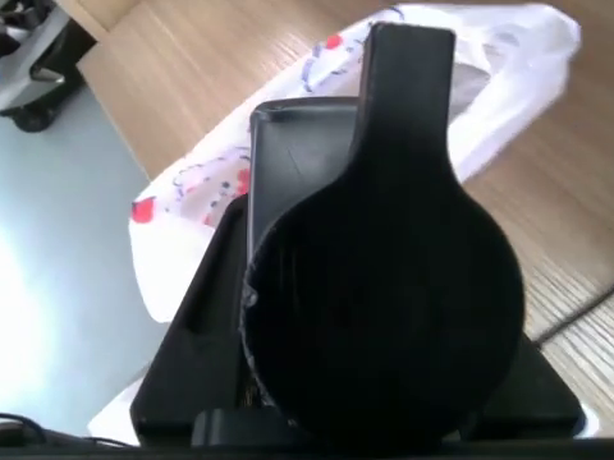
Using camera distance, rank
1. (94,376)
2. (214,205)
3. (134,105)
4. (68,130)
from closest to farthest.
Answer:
(214,205)
(134,105)
(94,376)
(68,130)

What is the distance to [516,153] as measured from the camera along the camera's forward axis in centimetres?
36.5

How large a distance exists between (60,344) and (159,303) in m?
1.237

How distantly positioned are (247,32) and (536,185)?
1.187 ft

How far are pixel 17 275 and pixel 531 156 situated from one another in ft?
5.432

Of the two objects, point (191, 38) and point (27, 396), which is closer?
point (191, 38)

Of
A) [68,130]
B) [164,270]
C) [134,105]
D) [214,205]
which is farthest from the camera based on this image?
[68,130]

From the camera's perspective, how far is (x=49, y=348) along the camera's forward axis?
1.317 meters

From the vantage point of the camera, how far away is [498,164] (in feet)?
1.203

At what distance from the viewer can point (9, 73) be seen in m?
1.464

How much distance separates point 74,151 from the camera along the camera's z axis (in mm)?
1554

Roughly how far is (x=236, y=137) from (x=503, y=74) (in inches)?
8.06

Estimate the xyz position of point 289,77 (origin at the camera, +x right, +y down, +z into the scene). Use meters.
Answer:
(-0.014, -0.126, 0.344)

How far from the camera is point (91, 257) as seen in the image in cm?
138.5

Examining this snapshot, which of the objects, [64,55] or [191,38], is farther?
[64,55]

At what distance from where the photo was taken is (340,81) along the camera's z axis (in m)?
0.354

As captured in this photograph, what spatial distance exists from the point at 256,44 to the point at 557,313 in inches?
16.20

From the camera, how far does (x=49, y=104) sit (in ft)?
5.160

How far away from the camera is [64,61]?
4.884 feet

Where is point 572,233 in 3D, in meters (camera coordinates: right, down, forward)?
(0.206, 0.002, 0.334)

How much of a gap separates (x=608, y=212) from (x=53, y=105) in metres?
1.822

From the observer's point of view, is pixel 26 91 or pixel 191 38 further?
pixel 26 91

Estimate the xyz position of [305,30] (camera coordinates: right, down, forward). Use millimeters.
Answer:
(-2, -229, 475)
